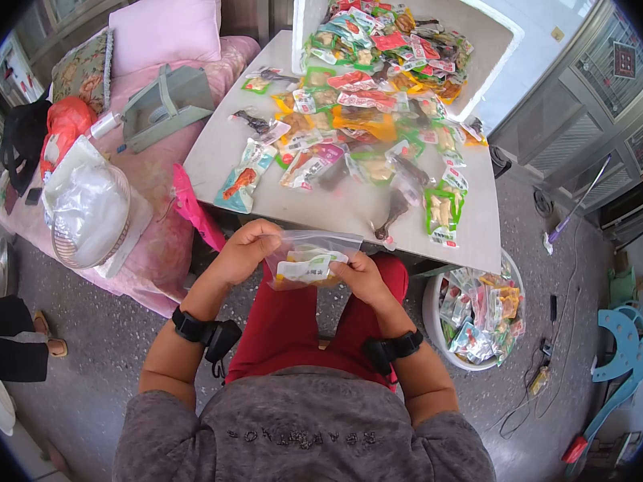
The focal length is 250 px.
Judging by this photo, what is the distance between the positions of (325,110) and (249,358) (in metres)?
0.583

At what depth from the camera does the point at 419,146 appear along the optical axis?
1.778ft

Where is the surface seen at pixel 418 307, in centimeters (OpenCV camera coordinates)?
(38.7, 26.5, 90.0)

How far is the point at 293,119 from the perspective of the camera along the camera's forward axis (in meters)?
0.517

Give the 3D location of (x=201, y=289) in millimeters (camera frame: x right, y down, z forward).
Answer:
(-157, 64, 290)

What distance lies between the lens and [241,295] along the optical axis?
0.861 m

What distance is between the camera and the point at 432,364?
32.4 cm

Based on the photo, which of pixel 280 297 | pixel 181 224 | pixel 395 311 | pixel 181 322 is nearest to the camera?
pixel 181 322

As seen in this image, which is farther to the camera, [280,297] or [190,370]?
[280,297]

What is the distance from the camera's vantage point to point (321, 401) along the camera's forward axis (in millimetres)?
229

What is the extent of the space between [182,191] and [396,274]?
1.627 feet

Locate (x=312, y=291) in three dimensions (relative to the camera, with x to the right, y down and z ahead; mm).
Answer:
(-18, 102, 487)

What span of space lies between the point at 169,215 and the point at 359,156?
1.578 feet

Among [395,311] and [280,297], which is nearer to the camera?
[395,311]

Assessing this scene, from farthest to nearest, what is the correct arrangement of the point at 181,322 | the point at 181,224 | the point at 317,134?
the point at 181,224 > the point at 317,134 > the point at 181,322

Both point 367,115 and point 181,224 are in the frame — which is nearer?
point 367,115

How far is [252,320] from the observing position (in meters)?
0.461

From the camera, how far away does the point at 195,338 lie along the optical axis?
0.949 ft

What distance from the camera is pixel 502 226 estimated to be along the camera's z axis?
1.065 m

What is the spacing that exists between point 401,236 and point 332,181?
0.177m

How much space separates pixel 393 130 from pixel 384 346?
1.547 feet

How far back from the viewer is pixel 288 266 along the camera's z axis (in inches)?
13.57

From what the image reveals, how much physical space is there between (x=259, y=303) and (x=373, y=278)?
23.6 cm
